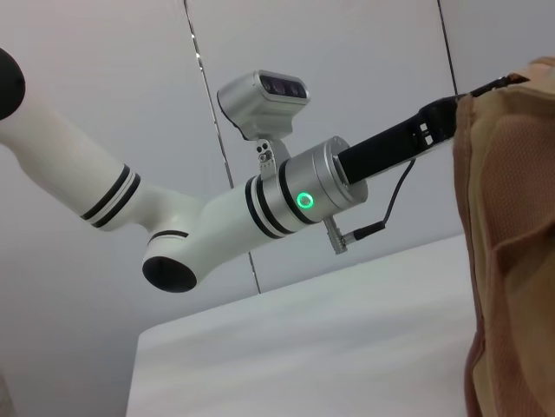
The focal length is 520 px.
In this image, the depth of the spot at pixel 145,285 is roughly 79.5 cm.
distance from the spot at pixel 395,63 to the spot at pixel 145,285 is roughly 52.6 cm
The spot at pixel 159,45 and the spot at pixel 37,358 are 49.0 cm apart.
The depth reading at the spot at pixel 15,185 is 74.8 cm.
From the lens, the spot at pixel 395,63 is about 85.2 cm away.
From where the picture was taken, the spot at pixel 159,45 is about 77.9 cm away.
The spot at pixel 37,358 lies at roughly 77.2 cm from the camera.
